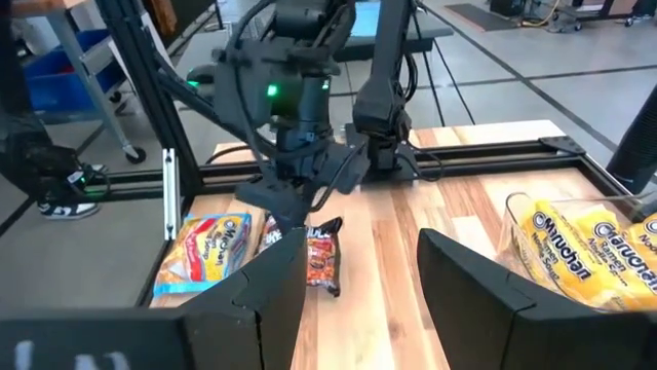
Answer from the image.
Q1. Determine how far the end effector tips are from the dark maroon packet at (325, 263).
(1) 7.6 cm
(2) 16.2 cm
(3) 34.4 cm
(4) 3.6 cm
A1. (3)

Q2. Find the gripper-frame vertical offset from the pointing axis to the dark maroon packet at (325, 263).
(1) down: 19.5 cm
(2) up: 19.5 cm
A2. (1)

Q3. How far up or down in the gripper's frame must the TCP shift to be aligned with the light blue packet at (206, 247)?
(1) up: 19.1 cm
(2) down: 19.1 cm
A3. (2)

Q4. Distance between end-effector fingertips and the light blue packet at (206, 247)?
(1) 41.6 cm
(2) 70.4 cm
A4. (1)

